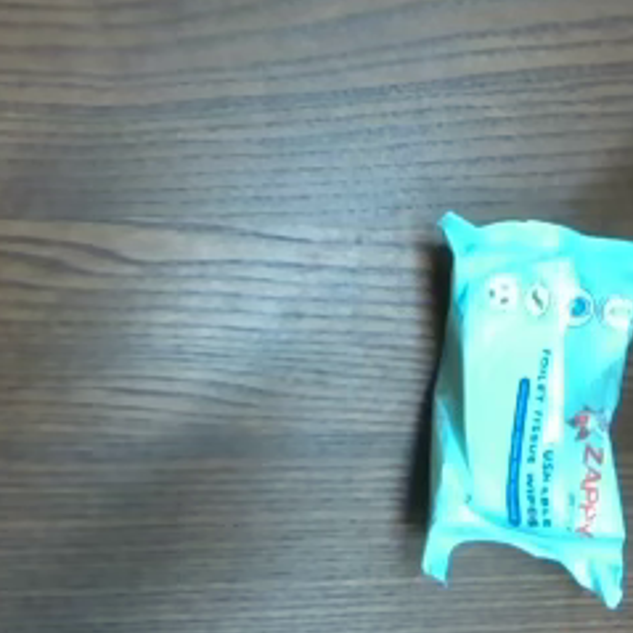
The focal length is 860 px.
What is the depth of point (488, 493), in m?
0.284
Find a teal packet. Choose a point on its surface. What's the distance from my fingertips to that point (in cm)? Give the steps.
Where the fingertips would meet: pixel (343, 527), depth ≈ 9.5 cm
Teal packet: pixel (549, 284), depth ≈ 29.1 cm
Ahead = object depth − fingertip depth = 29.1 − 9.5 = 19.6 cm
Right of the fingertips ≈ 6.8 cm
Down from the fingertips ≈ -1.3 cm
Straight-line distance = √(ahead² + right² + down²) = √(19.6² + 6.8² + (-1.3)²) = 20.8 cm
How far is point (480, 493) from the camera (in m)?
0.284
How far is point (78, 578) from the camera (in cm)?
27.7
